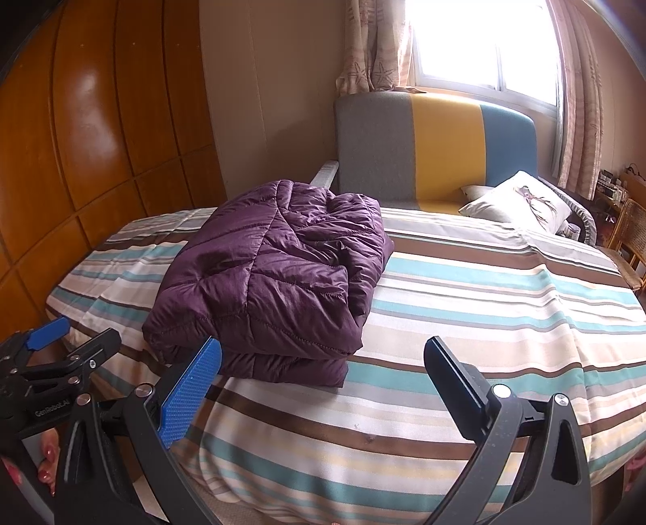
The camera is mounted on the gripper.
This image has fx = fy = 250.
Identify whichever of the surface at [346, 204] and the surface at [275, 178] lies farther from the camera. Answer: Farther: the surface at [275, 178]
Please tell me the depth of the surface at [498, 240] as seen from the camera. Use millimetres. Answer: Maybe 369 mm.
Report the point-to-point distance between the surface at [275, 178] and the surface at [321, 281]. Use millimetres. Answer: Approximately 1518 mm.
